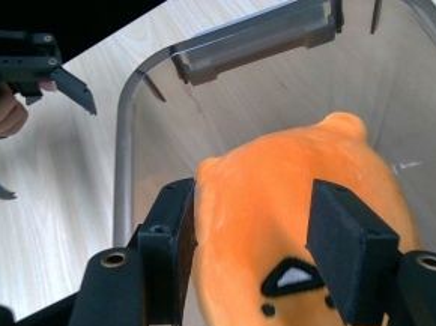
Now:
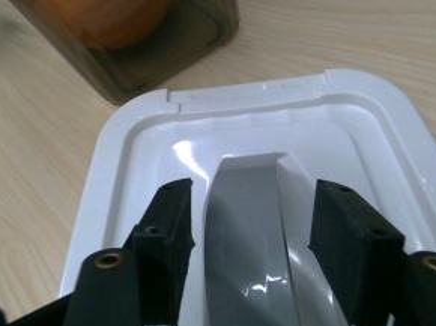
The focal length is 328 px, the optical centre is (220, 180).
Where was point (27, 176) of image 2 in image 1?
out of view
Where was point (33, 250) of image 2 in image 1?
out of view
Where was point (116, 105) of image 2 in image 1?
out of view
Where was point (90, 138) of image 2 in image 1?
out of view
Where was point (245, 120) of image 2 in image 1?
out of view
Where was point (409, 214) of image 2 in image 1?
out of view
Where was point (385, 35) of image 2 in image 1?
out of view
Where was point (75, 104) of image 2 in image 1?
out of view
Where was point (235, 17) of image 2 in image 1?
out of view
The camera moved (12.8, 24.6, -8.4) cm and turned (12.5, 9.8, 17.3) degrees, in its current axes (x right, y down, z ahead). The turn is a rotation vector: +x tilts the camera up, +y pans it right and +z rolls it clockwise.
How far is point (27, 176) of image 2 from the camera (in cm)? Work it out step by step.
Same point in image 1: out of view, so can't triangulate
Depth ≈ 24.3 cm
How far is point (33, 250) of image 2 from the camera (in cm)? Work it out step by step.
Same point in image 1: out of view, so can't triangulate
Depth ≈ 20.2 cm
